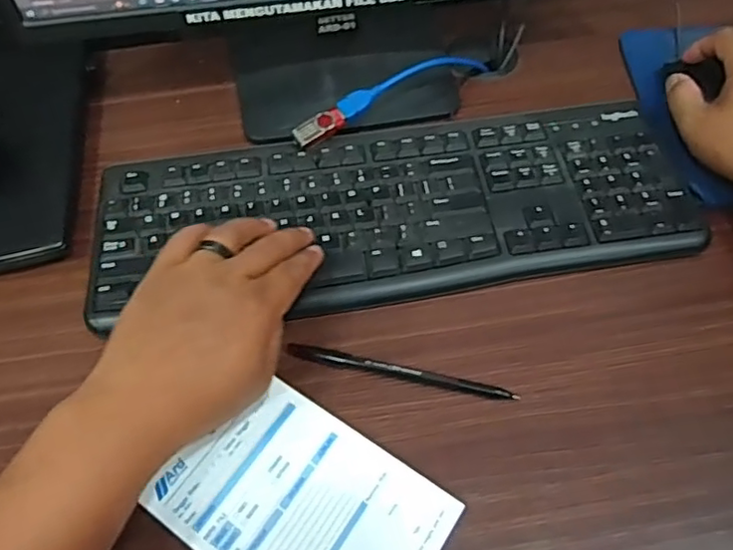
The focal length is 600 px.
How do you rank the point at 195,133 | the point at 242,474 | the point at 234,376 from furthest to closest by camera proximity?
the point at 195,133 → the point at 242,474 → the point at 234,376

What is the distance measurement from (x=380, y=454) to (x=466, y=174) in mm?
219

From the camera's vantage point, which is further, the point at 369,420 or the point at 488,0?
the point at 488,0

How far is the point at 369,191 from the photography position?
0.456m

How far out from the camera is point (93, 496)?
0.281 metres

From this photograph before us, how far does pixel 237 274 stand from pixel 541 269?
21.0cm

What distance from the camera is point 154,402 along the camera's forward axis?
29.6cm

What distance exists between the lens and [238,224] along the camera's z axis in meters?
0.382

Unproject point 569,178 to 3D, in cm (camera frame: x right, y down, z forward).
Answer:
(15.4, -7.3, 45.7)

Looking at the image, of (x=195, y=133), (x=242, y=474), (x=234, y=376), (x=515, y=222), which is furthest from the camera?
(x=195, y=133)

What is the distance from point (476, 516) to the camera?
35.3 cm

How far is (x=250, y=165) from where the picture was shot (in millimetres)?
475

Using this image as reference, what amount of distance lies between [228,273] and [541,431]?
0.214 metres

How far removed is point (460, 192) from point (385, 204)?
5.7cm

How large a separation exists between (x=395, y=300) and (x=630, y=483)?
18.4cm

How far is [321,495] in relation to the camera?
1.150 ft

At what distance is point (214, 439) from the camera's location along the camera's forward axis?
1.219 feet

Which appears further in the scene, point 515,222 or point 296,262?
point 515,222

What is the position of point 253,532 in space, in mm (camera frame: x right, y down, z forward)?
(-64, 146, 342)

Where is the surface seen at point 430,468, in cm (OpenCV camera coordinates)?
(3.9, 11.7, 36.3)

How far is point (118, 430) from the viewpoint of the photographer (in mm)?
287

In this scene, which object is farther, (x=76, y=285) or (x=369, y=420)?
(x=76, y=285)

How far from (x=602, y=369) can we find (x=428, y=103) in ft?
0.875
